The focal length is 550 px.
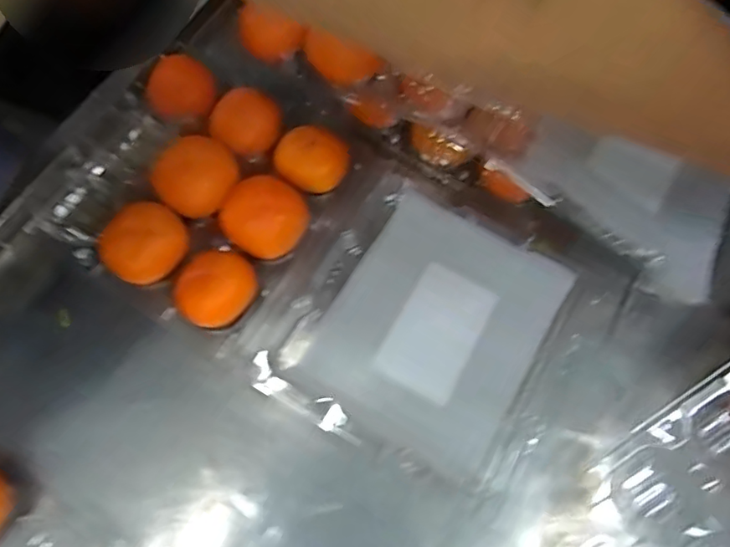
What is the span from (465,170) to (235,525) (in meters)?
0.32

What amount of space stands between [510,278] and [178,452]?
276 millimetres

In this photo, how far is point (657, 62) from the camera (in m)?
0.24

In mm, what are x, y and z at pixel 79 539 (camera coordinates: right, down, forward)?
(-186, 174, 356)

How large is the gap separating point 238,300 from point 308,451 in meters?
0.12

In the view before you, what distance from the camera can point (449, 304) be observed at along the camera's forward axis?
42.5 centimetres

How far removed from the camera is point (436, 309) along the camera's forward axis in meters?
0.42

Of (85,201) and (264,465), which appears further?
(85,201)

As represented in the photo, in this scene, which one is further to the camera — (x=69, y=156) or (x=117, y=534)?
(x=69, y=156)

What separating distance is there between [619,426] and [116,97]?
1.573ft

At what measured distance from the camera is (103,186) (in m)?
0.43

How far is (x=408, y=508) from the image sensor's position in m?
0.37

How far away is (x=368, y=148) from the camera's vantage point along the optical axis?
0.45 meters

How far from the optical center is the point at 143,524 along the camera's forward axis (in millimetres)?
362

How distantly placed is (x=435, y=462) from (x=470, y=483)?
0.03 meters

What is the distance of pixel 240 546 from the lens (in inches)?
14.37

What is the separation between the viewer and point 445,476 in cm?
37.2

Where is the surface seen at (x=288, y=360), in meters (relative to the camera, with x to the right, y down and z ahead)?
(-0.056, 0.064, 0.398)

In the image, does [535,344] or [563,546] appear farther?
[535,344]

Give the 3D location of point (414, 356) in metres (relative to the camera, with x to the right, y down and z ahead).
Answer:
(0.037, 0.062, 0.408)

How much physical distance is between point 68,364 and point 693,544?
0.45 meters
